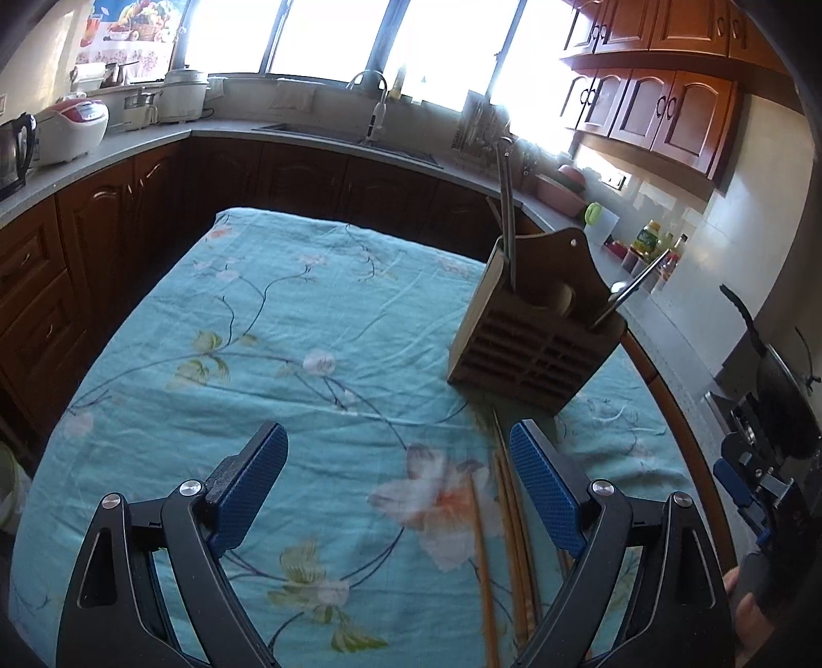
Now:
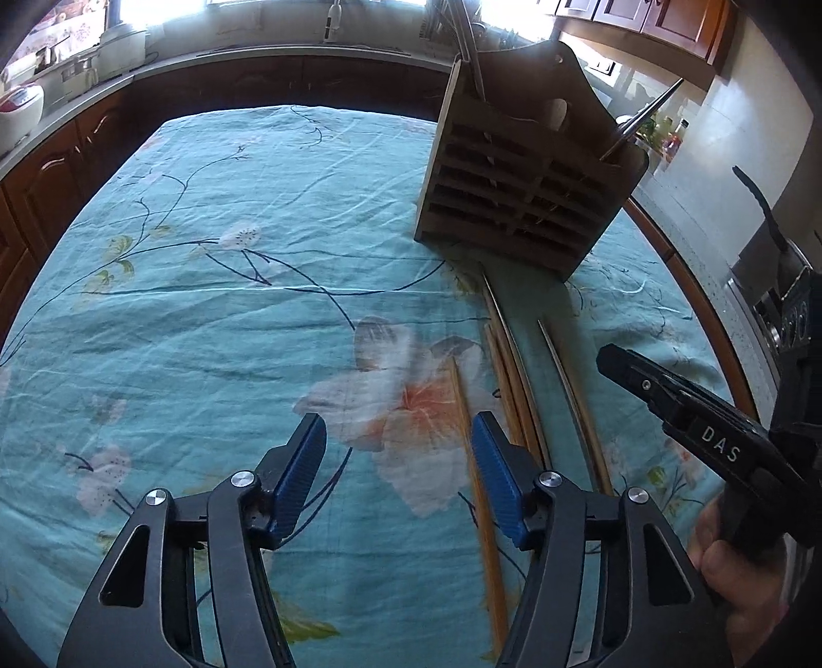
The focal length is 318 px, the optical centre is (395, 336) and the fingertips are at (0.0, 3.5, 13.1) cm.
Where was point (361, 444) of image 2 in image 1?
[410, 525]
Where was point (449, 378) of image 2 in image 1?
[466, 487]
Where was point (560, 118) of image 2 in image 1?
[566, 304]
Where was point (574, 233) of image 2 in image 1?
[564, 383]
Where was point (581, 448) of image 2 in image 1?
[556, 552]
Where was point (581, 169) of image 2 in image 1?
[576, 341]
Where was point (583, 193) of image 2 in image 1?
[575, 357]
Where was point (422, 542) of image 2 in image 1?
[444, 587]
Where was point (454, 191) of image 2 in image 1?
[481, 354]
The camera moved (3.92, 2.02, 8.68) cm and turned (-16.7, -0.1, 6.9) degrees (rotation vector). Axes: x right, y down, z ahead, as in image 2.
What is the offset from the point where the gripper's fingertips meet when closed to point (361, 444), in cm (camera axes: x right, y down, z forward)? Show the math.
Match in image 1: (410, 525)
Lens distortion: too large to triangulate
Depth by eye: about 14.1 cm
Right of the camera: about -1.6 cm
Down from the camera: about 5.0 cm
Offset = (right, down, depth) - fingertips = (-1.6, 5.0, 14.1) - (0.0, 3.5, 13.1) = (-1.6, 1.5, 1.0) cm
If I closed now, would that point be between the fingertips? maybe
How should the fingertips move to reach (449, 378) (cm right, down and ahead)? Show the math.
Match in image 1: (466, 487)
Lens distortion: too large to triangulate
Depth by eye: about 17.1 cm
Right of the camera = (x - centre x) * depth / focal length = (449 - 395) * 17.1 / 318 = 2.9 cm
Down from the camera = (y - centre y) * depth / focal length = (378 - 336) * 17.1 / 318 = 2.3 cm
Offset = (right, down, depth) - fingertips = (2.9, 2.3, 17.1) - (0.0, 3.5, 13.1) = (2.9, -1.2, 4.0) cm
If I closed now, would that point be between the fingertips? no
